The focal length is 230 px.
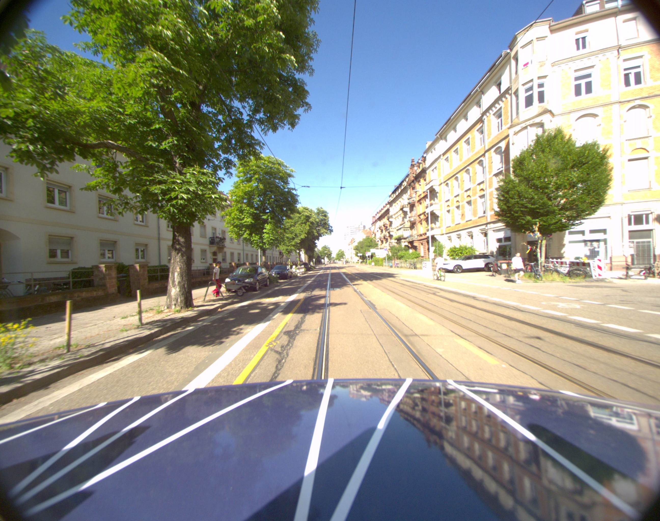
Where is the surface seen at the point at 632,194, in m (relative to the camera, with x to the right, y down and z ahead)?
(22.25, -5.09, 17.11)

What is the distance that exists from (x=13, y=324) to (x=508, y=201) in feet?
77.5

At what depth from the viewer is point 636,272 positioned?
50.3ft

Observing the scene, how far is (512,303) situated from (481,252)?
21238 millimetres

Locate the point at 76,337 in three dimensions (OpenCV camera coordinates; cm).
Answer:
(-616, 179, 559)

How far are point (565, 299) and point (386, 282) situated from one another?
8.80 meters

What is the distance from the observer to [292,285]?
56.2 feet

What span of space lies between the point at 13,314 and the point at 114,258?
38.5 feet

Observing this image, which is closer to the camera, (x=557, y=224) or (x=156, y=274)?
(x=156, y=274)

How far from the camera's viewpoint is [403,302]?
8754mm

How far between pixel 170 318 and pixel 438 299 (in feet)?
30.0

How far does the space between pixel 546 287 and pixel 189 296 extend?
15.6 meters

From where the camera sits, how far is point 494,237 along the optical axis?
2390 cm

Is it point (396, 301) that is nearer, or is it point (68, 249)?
point (396, 301)

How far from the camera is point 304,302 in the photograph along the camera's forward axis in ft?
31.7

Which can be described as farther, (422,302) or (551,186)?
(551,186)

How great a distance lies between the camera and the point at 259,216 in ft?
64.6

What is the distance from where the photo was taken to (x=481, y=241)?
26.2 meters

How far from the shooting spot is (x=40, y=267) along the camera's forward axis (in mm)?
12074

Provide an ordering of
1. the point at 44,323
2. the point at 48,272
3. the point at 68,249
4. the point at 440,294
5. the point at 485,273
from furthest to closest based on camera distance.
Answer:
the point at 485,273
the point at 68,249
the point at 48,272
the point at 440,294
the point at 44,323

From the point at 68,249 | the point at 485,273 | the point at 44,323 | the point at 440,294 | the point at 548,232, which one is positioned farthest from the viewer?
the point at 485,273

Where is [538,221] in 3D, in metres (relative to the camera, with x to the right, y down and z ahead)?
(12.94, -2.57, 14.46)

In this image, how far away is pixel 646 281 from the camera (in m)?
12.7
